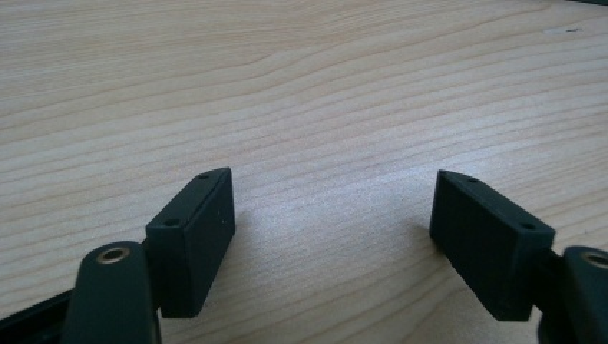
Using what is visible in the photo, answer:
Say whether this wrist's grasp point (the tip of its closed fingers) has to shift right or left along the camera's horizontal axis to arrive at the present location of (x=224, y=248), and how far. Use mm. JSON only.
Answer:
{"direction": "left", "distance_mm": 32}

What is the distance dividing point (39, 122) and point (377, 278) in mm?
149

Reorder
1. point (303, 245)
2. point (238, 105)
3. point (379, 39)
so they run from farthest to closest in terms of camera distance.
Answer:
point (379, 39) > point (238, 105) > point (303, 245)

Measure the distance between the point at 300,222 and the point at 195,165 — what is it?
4.7 cm

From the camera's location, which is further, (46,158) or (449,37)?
(449,37)

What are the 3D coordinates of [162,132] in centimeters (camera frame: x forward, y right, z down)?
(12.8, -5.8, -1.6)

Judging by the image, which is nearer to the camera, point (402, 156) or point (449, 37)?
point (402, 156)

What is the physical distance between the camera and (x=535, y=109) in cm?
13.6

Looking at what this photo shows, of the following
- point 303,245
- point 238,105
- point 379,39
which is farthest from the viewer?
point 379,39

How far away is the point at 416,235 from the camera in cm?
10.8

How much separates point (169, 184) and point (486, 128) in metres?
0.131

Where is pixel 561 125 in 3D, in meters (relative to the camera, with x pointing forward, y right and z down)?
(0.132, 0.110, -0.020)

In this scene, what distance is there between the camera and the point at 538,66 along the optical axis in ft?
0.489

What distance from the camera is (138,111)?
0.437ft

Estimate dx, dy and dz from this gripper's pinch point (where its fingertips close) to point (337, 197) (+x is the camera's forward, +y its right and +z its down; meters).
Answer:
(0.002, 0.003, 0.002)

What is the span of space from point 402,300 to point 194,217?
7.0cm

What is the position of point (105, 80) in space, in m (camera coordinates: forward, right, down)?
(0.142, -0.091, -0.042)

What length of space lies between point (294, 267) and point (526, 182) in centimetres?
9.4

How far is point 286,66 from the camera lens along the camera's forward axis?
0.147m

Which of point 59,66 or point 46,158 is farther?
point 59,66

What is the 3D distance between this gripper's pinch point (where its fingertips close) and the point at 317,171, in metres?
0.011

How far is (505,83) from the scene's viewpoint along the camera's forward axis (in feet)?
0.470

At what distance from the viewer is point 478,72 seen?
14.7 cm

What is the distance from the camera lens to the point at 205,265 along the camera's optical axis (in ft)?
0.239

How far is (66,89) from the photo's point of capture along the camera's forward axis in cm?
13.9

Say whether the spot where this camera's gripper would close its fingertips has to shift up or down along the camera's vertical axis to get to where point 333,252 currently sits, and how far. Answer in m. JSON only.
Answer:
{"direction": "down", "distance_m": 0.020}

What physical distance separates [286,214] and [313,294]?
29 mm
